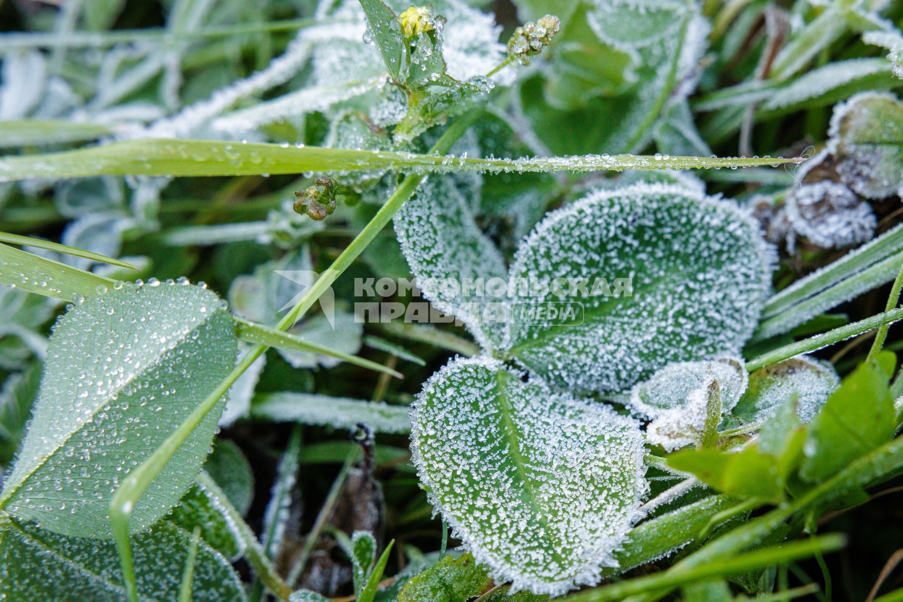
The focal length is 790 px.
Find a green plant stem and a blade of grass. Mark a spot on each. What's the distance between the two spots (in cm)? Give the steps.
Green plant stem: pixel (320, 519), depth: about 7.6 cm
Blade of grass: pixel (299, 345), depth: about 6.0 cm
Difference in the image plane: about 1.8 cm
Depth difference = 7.6 - 6.0 = 1.6 cm
Straight-line distance = sqrt(difference in the image plane^2 + depth difference^2) = sqrt(1.8^2 + 1.6^2) = 2.4 cm
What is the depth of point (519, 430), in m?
0.06
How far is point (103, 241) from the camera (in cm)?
9.3
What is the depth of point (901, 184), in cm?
6.8
